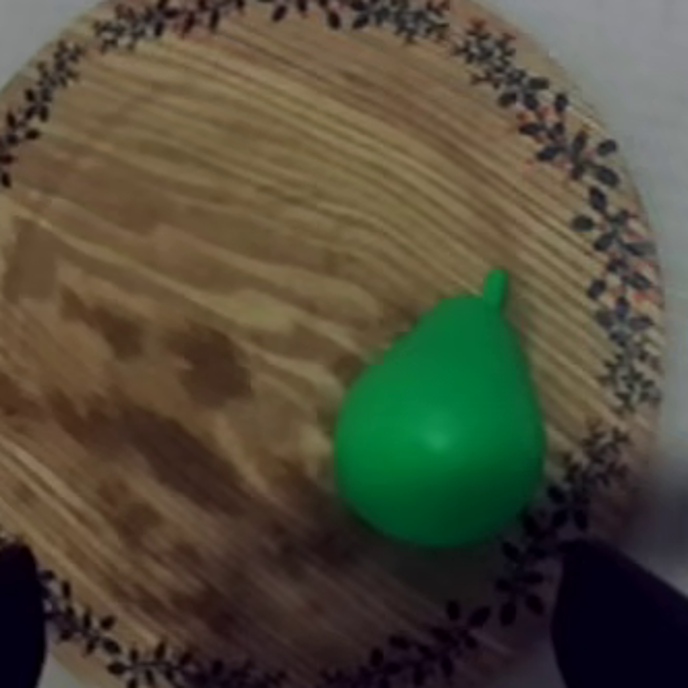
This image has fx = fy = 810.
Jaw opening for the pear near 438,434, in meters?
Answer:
Approximately 0.067m.
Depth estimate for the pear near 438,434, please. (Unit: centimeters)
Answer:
Approximately 23.1cm.
